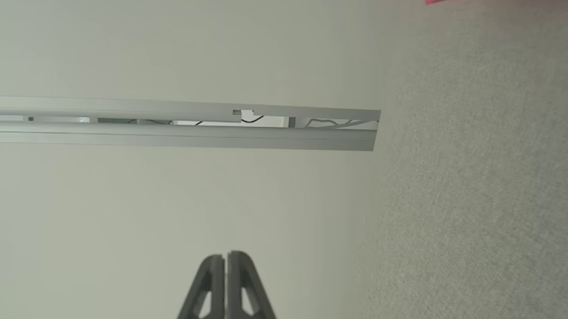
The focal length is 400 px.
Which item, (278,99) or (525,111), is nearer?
(525,111)

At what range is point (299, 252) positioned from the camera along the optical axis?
757mm

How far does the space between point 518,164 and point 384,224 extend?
0.564 feet

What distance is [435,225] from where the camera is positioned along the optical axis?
0.873 ft

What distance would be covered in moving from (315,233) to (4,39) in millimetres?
618

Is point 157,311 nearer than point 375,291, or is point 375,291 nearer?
point 375,291

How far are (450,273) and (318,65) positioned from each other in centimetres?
49.7

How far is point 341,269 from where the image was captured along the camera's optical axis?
76.7 cm

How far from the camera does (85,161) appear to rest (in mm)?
676

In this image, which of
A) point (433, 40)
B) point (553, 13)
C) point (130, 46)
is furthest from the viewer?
point (130, 46)

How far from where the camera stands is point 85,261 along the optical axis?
0.71 meters

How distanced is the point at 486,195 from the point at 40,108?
0.66 m

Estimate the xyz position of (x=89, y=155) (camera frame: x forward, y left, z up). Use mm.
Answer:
(674, 341, 11)

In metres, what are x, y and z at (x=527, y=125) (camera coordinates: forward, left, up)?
(0.199, -0.107, 0.014)

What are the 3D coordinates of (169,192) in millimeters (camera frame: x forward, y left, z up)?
(706, 206, -57)

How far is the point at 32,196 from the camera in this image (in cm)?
67.3

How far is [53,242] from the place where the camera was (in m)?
0.69

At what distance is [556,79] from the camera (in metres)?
0.19

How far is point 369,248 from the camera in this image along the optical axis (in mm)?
404

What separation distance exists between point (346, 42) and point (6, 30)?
1.760ft

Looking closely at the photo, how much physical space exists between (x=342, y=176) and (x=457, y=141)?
481mm

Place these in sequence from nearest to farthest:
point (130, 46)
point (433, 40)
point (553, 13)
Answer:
1. point (553, 13)
2. point (433, 40)
3. point (130, 46)
